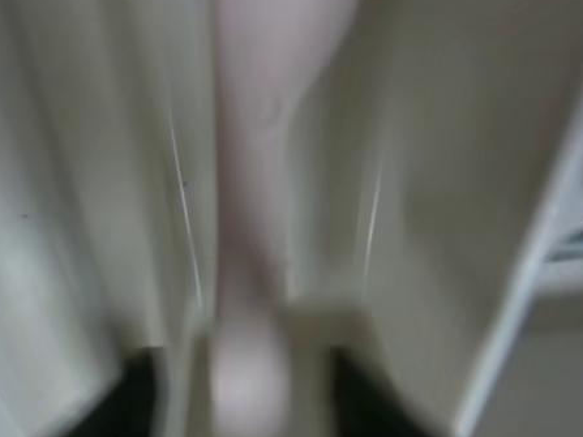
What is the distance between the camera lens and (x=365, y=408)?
0.066m

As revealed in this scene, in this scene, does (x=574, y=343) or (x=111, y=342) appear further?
(x=574, y=343)

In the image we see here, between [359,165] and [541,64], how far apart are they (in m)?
0.050

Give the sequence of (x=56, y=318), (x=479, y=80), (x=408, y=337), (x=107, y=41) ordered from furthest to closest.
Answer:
(x=408, y=337) → (x=56, y=318) → (x=479, y=80) → (x=107, y=41)

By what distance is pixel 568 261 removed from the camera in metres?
0.150

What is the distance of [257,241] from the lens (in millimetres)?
126

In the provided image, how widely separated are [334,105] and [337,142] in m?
0.010

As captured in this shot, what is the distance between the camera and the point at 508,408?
0.638ft

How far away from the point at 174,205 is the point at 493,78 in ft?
0.289

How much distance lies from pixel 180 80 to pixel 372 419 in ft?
0.261

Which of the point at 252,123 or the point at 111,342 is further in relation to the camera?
the point at 111,342

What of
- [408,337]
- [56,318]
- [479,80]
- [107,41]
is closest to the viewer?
[107,41]

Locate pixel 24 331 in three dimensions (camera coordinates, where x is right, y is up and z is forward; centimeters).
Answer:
(-9.0, -3.8, 13.3)

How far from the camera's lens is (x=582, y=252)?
0.488ft

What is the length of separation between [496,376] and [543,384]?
0.079 ft

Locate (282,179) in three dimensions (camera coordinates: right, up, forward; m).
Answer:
(-0.003, 0.011, 0.115)

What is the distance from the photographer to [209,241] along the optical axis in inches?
4.85

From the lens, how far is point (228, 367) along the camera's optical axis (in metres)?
0.154

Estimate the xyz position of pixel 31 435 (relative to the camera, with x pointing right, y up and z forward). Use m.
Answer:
(-0.108, -0.090, 0.164)

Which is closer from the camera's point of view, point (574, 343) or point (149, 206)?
point (149, 206)

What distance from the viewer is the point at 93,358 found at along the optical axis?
0.143 metres

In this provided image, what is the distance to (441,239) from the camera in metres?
0.136
